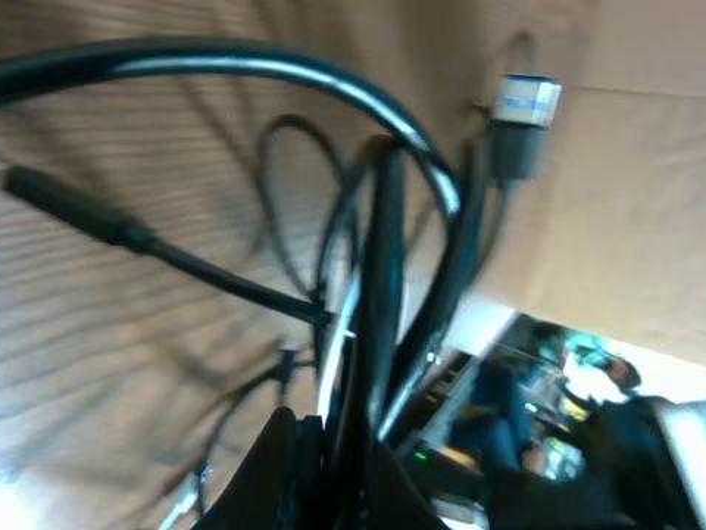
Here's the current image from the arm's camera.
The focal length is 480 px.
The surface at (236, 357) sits 0.236 m from the camera.
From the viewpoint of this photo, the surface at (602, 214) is 0.835 m away.
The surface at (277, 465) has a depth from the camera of 0.068 m.
